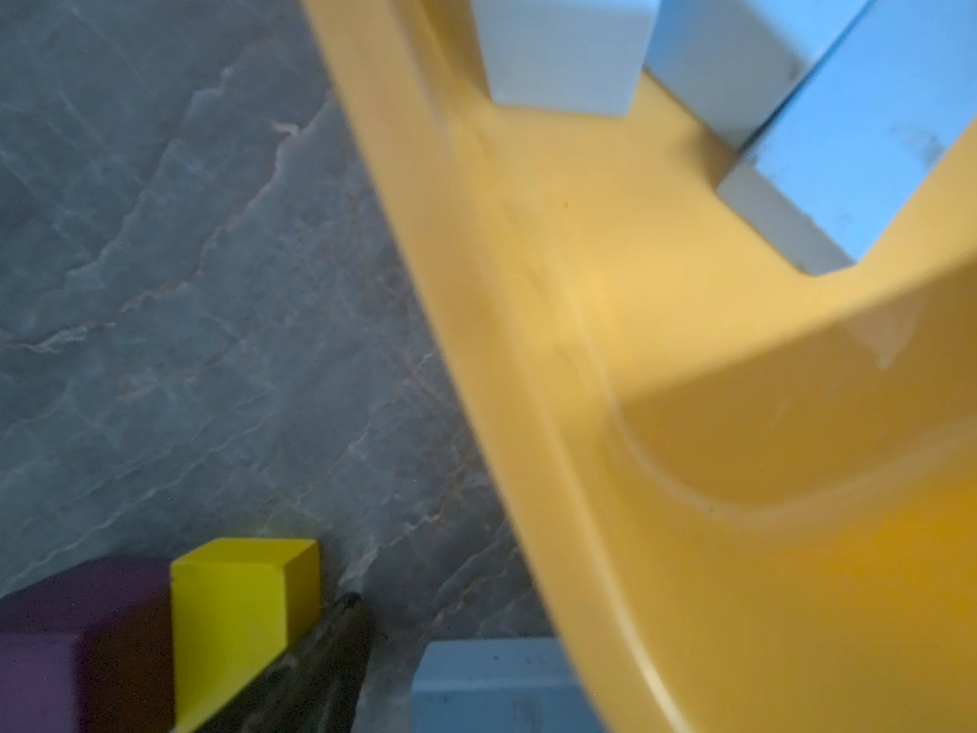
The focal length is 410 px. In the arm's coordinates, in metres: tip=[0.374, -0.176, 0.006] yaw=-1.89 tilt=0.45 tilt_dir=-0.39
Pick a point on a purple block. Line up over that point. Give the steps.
Purple block: at (66, 650)
Spot straight below the gripper: (545, 595)
Gap right in the picture ≈ -0.081 m
Gap up in the picture ≈ 0.007 m (measured in the arm's xy plane; from this camera angle, the point appears below the landing spot)
Picture right, in the arm's axes = (cos(yaw), sin(yaw)) = (cos(-1.89), sin(-1.89)) = (-0.314, -0.949)
Picture up, in the arm's axes = (-sin(yaw), cos(yaw)) = (0.949, -0.314)
Move = gap right * picture right + gap up * picture up = -0.081 * (-0.314, -0.949) + 0.007 * (0.949, -0.314) = (0.032, 0.075) m
Goal = tip + move = (0.374, -0.176) + (0.032, 0.075) = (0.406, -0.101) m
Length of the move = sqrt(0.032^2 + 0.075^2) = 0.082 m
Lined up to begin with (within 0.02 m)? 0.082 >= 0.02, so no
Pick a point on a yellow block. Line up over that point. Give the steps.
Yellow block: at (245, 586)
Spot straight below the gripper: (545, 595)
Gap right in the picture ≈ -0.063 m
Gap up in the picture ≈ 0.009 m
Picture right, in the arm's axes = (cos(yaw), sin(yaw)) = (cos(-1.89), sin(-1.89)) = (-0.314, -0.949)
Picture up, in the arm's axes = (-sin(yaw), cos(yaw)) = (0.949, -0.314)
Move = gap right * picture right + gap up * picture up = -0.063 * (-0.314, -0.949) + 0.009 * (0.949, -0.314) = (0.028, 0.057) m
Goal = tip + move = (0.374, -0.176) + (0.028, 0.057) = (0.402, -0.119) m
Length of the move = sqrt(0.028^2 + 0.057^2) = 0.064 m
Lined up to begin with (within 0.02 m)? 0.064 >= 0.02, so no
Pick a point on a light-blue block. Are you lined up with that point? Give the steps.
Light-blue block: at (563, 52)
Spot straight below the gripper: (545, 595)
Gap right in the picture ≈ 0.002 m
Gap up in the picture ≈ 0.104 m
Picture right, in the arm's axes = (cos(yaw), sin(yaw)) = (cos(-1.89), sin(-1.89)) = (-0.314, -0.949)
Picture up, in the arm's axes = (-sin(yaw), cos(yaw)) = (0.949, -0.314)
Move = gap right * picture right + gap up * picture up = 0.002 * (-0.314, -0.949) + 0.104 * (0.949, -0.314) = (0.098, -0.035) m
Goal = tip + move = (0.374, -0.176) + (0.098, -0.035) = (0.472, -0.211) m
Length of the move = sqrt(0.098^2 + (-0.035)^2) = 0.104 m
Lined up (within 0.02 m)? 0.104 >= 0.02, so no
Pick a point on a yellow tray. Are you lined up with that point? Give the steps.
Yellow tray: at (815, 479)
Spot straight below the gripper: (545, 595)
Gap right in the picture ≈ 0.062 m
Gap up in the picture ≈ 0.027 m
Picture right, in the arm's axes = (cos(yaw), sin(yaw)) = (cos(-1.89), sin(-1.89)) = (-0.314, -0.949)
Picture up, in the arm's axes = (-sin(yaw), cos(yaw)) = (0.949, -0.314)
Move = gap right * picture right + gap up * picture up = 0.062 * (-0.314, -0.949) + 0.027 * (0.949, -0.314) = (0.006, -0.067) m
Goal = tip + move = (0.374, -0.176) + (0.006, -0.067) = (0.380, -0.243) m
Length of the move = sqrt(0.006^2 + (-0.067)^2) = 0.067 m
Lined up (within 0.02 m)? 0.067 >= 0.02, so no
